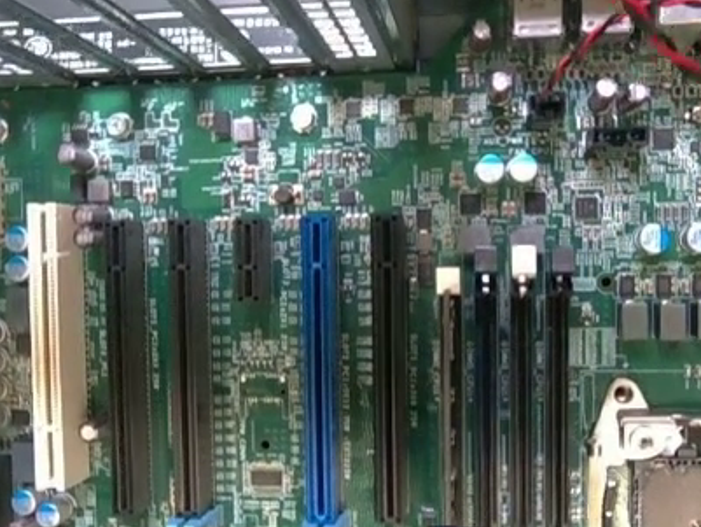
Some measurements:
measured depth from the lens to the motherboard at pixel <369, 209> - 0.208 m
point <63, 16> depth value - 0.170 m
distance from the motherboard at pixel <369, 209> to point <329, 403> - 0.059 m
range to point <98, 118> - 0.223 m
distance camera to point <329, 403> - 0.199 m
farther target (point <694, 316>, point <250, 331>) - point <250, 331>
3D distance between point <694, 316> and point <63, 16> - 0.181 m
